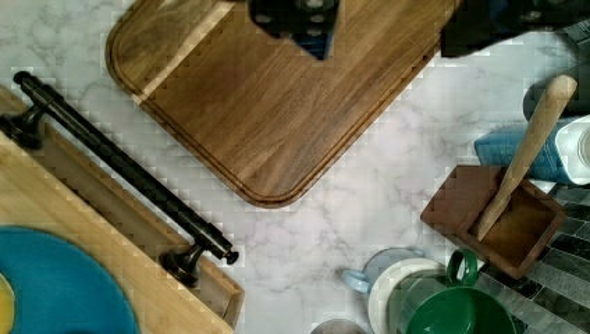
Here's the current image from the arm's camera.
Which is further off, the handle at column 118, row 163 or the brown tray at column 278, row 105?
the brown tray
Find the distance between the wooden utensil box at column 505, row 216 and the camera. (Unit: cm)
It's roughly 52.1 centimeters from the lens.
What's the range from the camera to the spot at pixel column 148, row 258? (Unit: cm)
Maybe 41.4 centimeters.
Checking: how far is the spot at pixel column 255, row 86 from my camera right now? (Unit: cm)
Roughly 53.4 centimeters.
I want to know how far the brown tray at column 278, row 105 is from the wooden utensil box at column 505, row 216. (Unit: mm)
Looks like 308 millimeters.
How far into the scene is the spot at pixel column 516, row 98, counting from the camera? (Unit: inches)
I'd say 22.2 inches.
